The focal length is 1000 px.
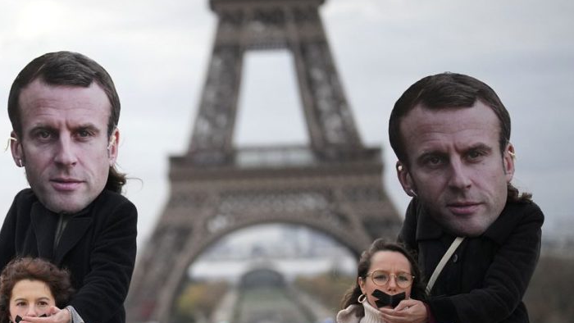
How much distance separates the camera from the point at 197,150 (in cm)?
3140

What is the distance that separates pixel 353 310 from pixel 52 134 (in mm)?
1757

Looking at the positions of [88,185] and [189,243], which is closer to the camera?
[88,185]

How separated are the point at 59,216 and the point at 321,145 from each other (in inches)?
1044

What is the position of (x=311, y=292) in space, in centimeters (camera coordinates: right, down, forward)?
(154, 835, 6404)

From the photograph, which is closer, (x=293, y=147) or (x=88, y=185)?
(x=88, y=185)

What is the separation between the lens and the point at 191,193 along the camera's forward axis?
102 ft

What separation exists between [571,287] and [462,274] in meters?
28.8

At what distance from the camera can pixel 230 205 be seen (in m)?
31.6

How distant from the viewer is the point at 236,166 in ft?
103

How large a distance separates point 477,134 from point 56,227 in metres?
2.19

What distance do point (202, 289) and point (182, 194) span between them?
37830 mm

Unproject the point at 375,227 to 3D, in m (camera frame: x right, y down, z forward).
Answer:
(2.71, 2.01, 30.56)

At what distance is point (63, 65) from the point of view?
16.5 ft

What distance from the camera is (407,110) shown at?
5051 millimetres

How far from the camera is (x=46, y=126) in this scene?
16.6 ft

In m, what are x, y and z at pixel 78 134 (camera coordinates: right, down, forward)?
(-1.06, -0.14, 5.07)

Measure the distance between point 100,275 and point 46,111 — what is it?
879mm

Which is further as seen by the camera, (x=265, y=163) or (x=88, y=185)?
(x=265, y=163)

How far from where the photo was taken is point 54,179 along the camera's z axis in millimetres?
5092

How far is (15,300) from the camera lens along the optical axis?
468 centimetres
